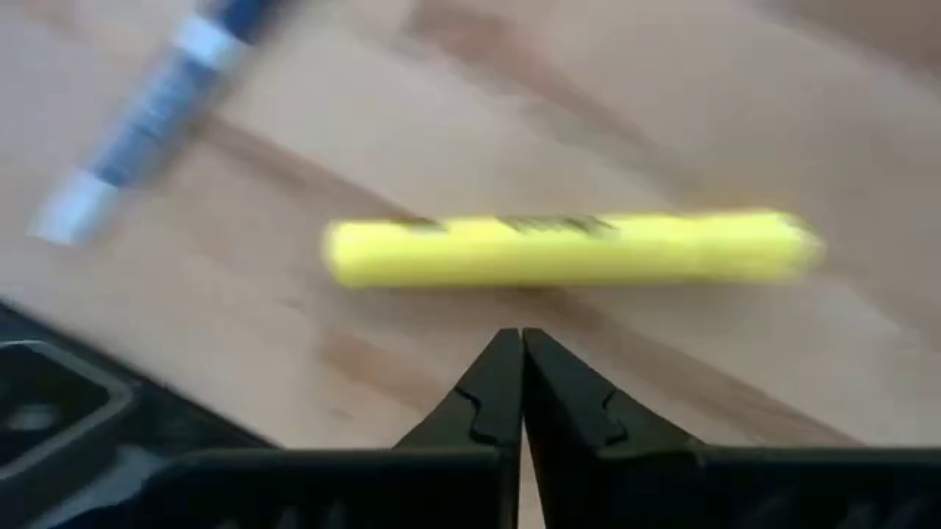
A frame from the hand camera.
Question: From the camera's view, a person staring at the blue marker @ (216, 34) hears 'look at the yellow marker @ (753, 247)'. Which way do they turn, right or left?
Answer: right

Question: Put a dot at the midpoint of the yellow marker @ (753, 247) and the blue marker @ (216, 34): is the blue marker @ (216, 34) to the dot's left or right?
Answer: left

